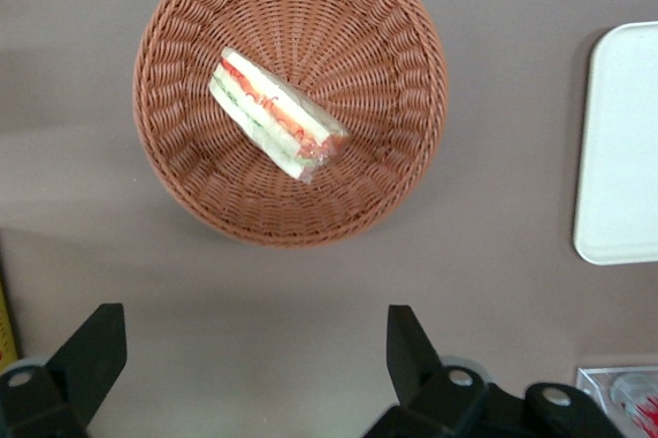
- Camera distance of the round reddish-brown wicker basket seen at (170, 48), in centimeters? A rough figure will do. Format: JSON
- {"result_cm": 42}
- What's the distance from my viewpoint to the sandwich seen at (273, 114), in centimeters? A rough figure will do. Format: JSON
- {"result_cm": 37}
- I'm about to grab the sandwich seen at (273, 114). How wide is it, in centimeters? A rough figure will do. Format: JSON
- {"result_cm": 6}
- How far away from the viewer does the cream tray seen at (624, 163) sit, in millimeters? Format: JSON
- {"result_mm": 486}
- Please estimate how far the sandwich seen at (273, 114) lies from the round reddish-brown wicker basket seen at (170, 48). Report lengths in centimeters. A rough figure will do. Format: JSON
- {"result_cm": 13}
